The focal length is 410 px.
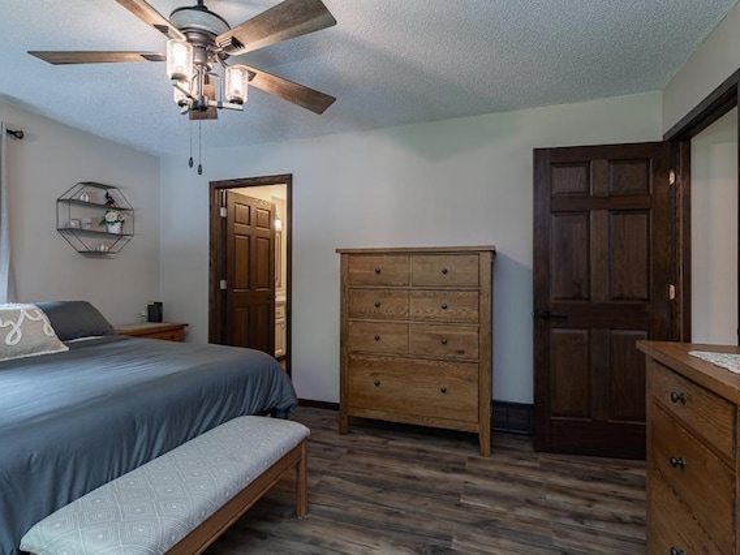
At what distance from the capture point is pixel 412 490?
221cm

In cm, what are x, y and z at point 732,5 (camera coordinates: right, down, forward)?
(166, -124, 194)

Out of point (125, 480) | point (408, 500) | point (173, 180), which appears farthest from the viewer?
point (173, 180)

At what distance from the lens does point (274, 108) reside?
9.97 feet

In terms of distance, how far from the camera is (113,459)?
4.45ft

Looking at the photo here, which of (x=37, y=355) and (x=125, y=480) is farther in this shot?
(x=37, y=355)

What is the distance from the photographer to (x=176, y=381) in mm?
1739

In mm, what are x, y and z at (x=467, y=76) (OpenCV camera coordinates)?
(603, -1261, 2576)

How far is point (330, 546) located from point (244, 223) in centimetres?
337

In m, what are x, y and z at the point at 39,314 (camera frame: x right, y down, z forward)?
(-2.00, 0.22, 2.37)

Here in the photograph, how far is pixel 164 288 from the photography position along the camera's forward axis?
4.21 metres

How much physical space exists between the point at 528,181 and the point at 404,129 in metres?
1.08

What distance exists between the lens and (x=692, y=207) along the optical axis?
8.91 feet

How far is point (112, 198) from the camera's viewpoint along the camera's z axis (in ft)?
12.1

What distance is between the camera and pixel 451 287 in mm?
2772

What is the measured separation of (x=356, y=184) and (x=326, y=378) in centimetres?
174

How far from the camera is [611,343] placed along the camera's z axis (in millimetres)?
2703

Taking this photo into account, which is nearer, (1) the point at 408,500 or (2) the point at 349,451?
(1) the point at 408,500

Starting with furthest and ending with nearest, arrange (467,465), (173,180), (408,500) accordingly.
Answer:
(173,180) > (467,465) > (408,500)

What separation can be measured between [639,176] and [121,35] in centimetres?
313

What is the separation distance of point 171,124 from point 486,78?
8.17ft

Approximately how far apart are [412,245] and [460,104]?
3.66 feet
